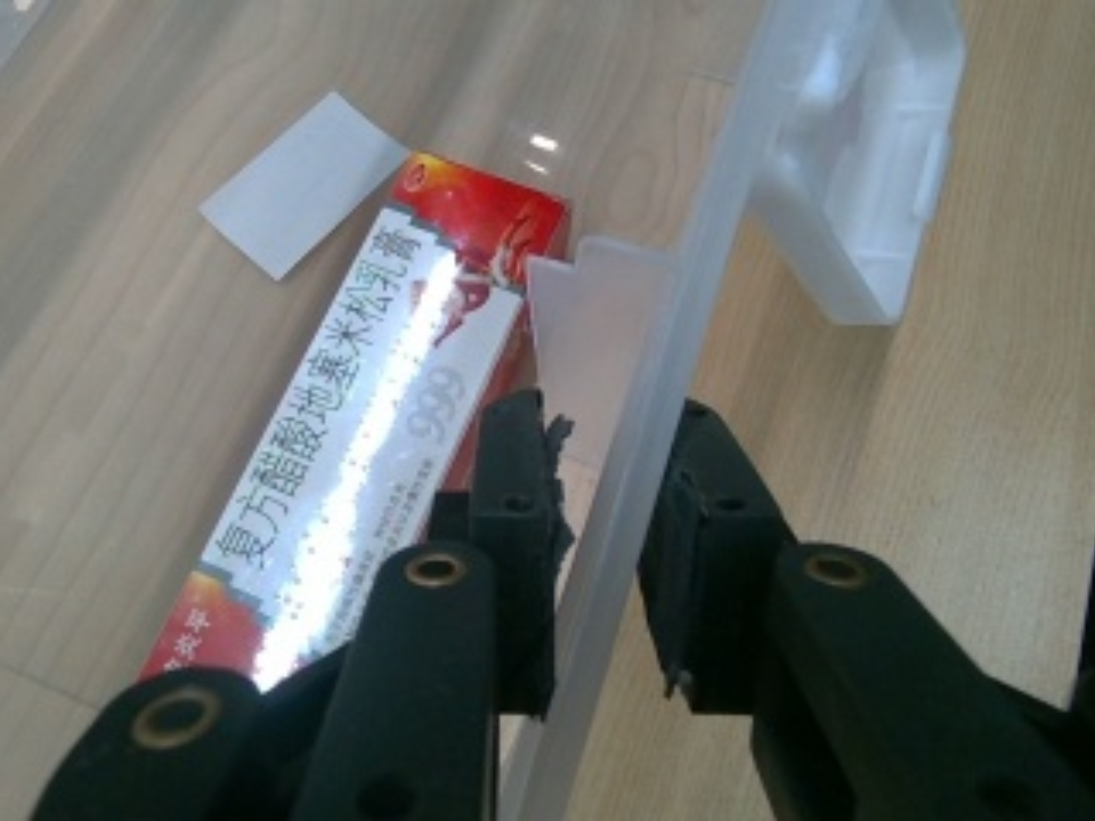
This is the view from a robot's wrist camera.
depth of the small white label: 0.21 m
